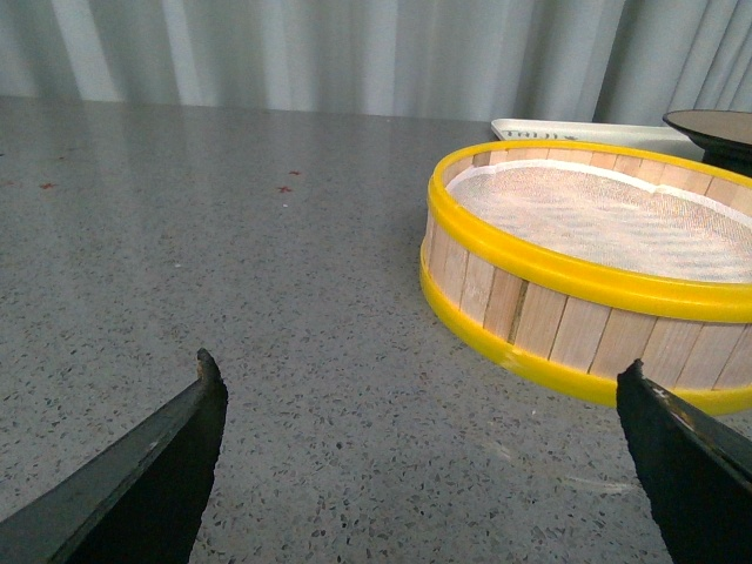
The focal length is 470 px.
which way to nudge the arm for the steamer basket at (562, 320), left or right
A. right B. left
A
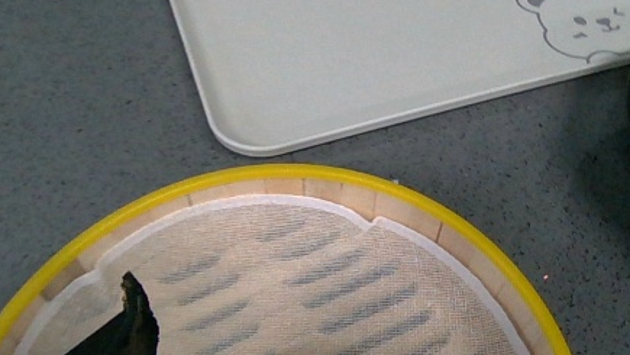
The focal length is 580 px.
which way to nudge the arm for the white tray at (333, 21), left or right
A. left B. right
A
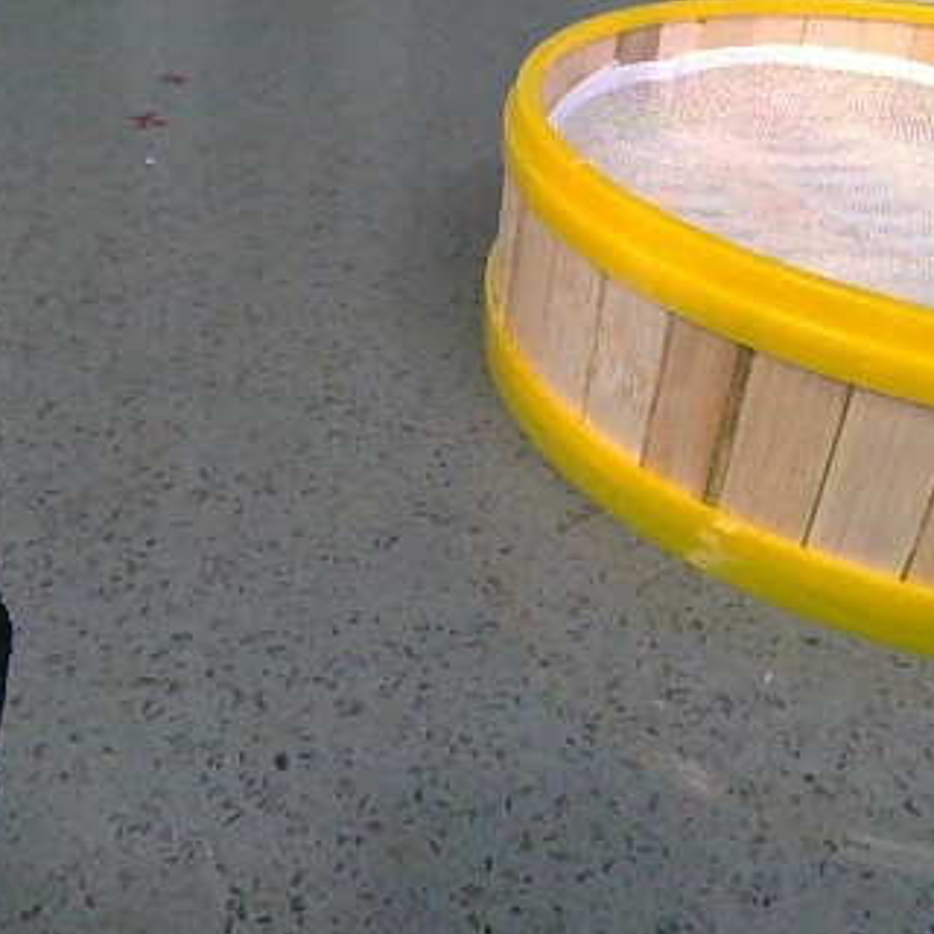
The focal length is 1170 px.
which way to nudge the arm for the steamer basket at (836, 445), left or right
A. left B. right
B
